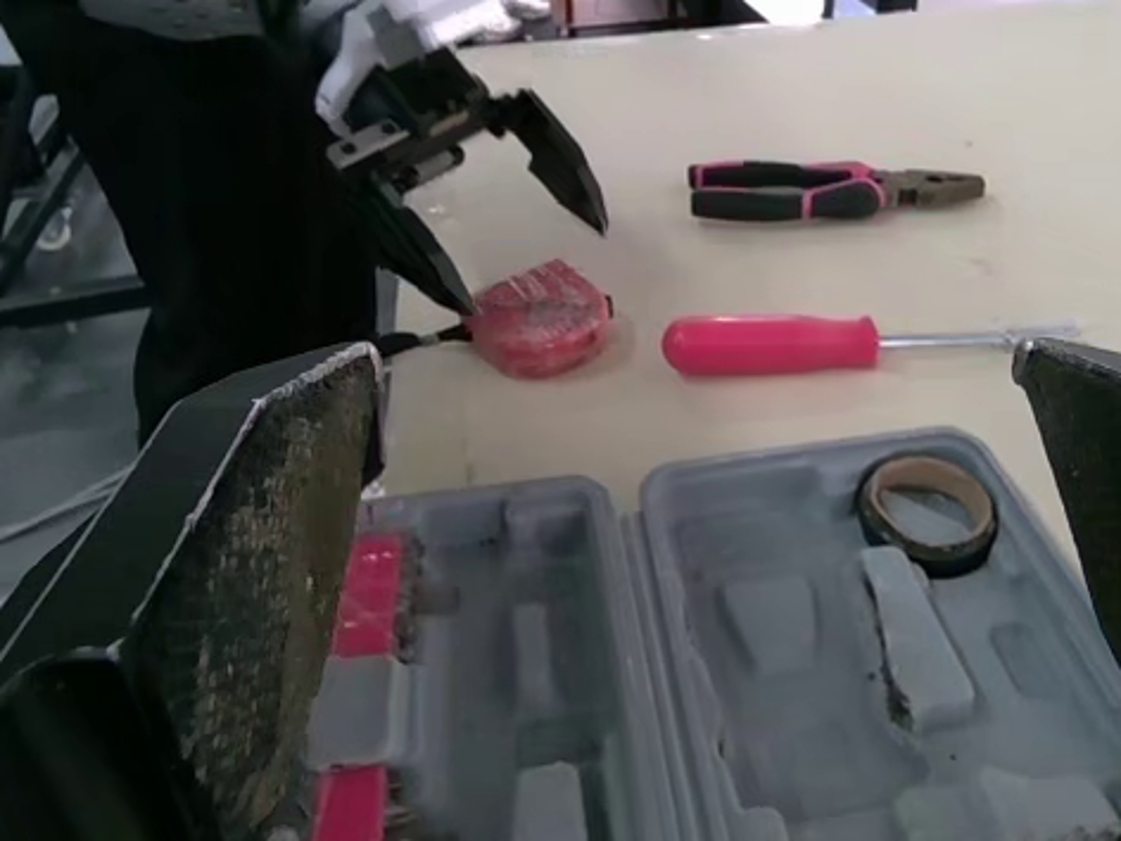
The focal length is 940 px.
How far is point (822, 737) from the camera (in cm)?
23.5
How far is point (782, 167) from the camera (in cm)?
49.1
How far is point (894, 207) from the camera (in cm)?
47.9
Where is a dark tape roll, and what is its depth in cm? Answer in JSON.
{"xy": [917, 471], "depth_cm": 30.4}
